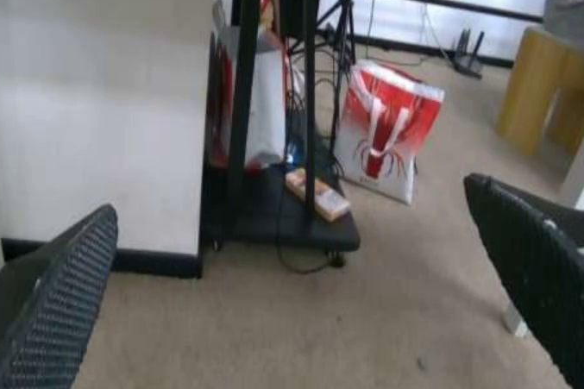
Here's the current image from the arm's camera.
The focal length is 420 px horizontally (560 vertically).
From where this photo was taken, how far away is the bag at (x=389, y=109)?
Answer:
4.4 ft.
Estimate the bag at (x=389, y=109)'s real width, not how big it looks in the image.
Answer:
0.9 ft.
